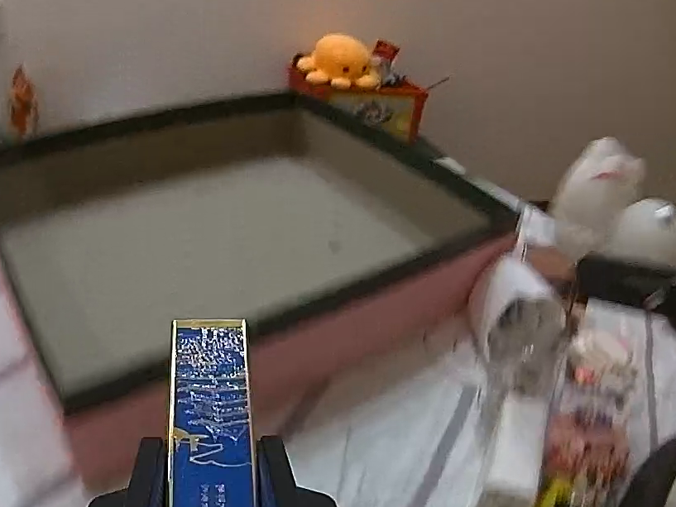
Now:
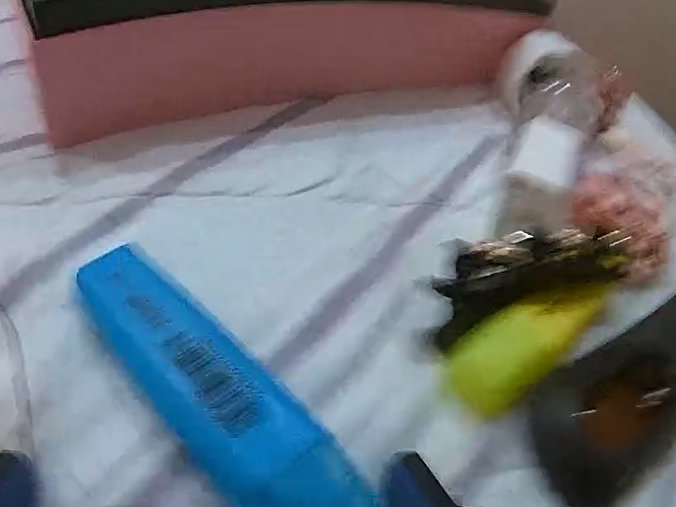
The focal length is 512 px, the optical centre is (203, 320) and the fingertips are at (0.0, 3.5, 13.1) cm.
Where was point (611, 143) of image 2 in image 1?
[570, 355]
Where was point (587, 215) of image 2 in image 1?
[553, 464]
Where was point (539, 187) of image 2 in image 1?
[512, 494]
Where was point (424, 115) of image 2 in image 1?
[407, 385]
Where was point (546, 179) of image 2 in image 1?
[517, 485]
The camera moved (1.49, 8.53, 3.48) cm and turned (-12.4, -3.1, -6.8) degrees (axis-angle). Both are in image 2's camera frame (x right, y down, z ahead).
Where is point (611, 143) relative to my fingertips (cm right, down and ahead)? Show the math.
Match in image 1: (570, 355)
Lens distortion: too large to triangulate
Depth by eye ≈ 19.7 cm
Right of the camera ≈ 21.9 cm
Down from the camera ≈ -9.5 cm
Offset = (right, down, depth) - fingertips = (21.9, -9.5, 19.7) - (0.0, 3.5, 13.1) = (21.9, -13.0, 6.6) cm
If I closed now, would that point be between the fingertips? no
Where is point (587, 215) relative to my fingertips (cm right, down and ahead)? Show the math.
Match in image 1: (553, 464)
Lens distortion: too large to triangulate
Depth by eye ≈ 15.8 cm
Right of the camera ≈ 15.3 cm
Down from the camera ≈ -4.2 cm
Offset = (right, down, depth) - fingertips = (15.3, -4.2, 15.8) - (0.0, 3.5, 13.1) = (15.3, -7.7, 2.7) cm
If I closed now, would that point be between the fingertips? no
